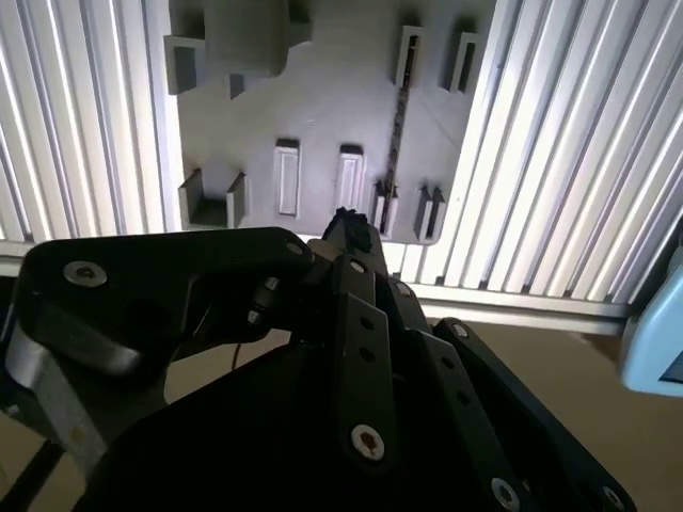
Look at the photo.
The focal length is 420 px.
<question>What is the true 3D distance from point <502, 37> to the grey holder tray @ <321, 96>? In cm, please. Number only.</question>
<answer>12.6</answer>
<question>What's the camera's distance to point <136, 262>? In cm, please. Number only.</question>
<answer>7.9</answer>
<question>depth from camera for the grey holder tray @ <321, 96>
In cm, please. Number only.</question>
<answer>29.2</answer>
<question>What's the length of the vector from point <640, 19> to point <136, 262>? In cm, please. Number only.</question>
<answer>34.2</answer>
